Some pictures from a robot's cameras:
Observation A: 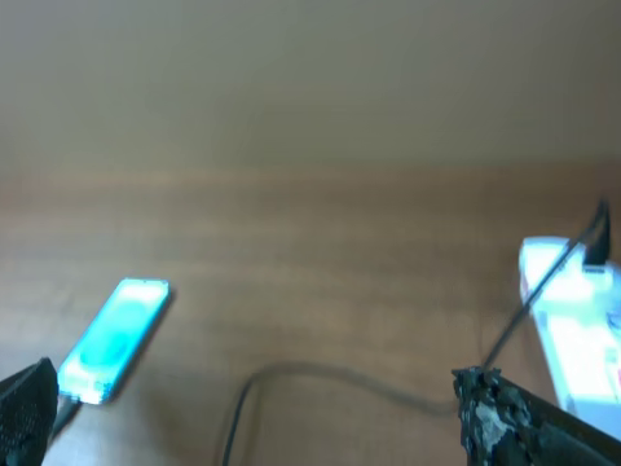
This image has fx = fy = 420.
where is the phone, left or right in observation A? left
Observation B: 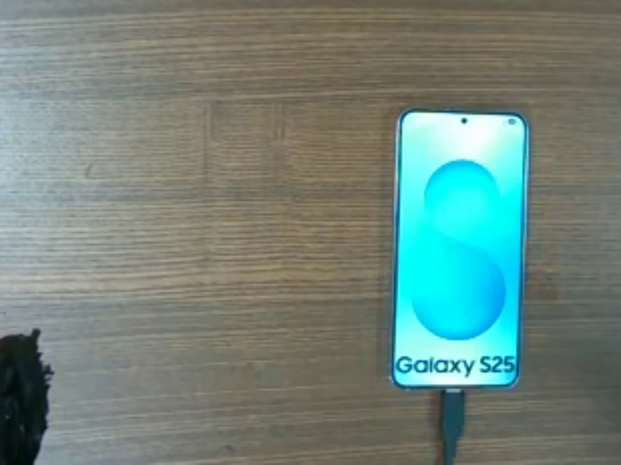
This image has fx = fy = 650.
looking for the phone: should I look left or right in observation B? right
